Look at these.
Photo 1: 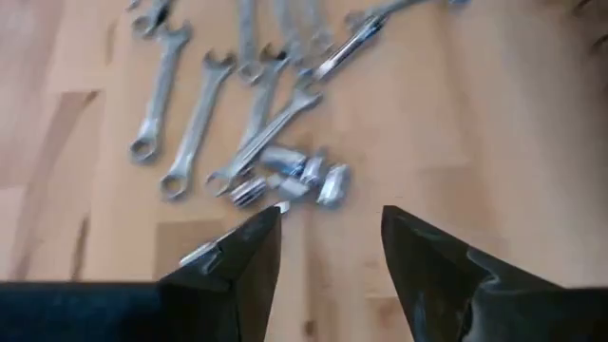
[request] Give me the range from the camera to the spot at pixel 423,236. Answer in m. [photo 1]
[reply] 0.078 metres
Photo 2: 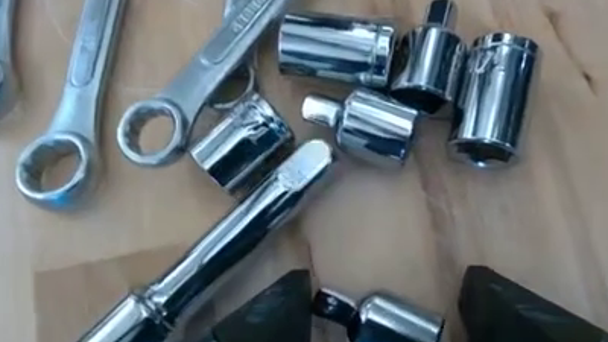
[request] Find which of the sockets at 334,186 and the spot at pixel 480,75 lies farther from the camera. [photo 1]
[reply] the spot at pixel 480,75
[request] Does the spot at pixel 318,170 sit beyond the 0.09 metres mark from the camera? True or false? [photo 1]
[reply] true
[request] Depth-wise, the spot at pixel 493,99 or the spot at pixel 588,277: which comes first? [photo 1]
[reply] the spot at pixel 588,277
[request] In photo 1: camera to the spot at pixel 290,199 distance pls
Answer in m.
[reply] 0.205 metres
